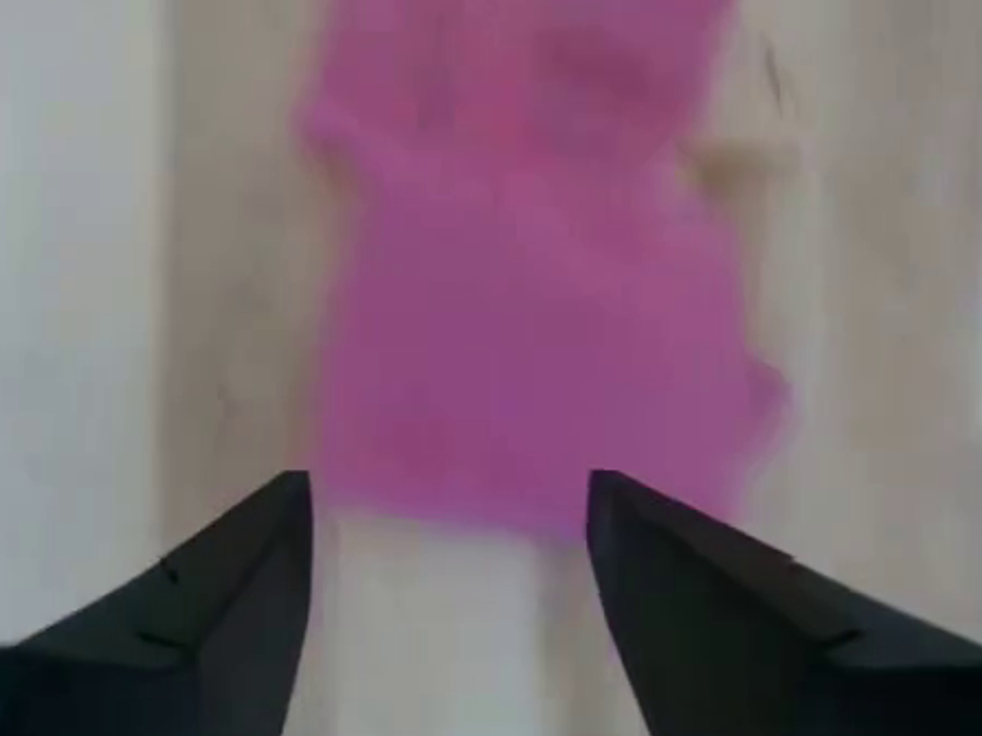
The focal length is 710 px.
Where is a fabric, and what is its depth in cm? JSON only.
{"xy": [537, 359], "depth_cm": 17.1}
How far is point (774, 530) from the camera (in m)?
0.176
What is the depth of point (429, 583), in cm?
17.1
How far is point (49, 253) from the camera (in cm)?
16.7
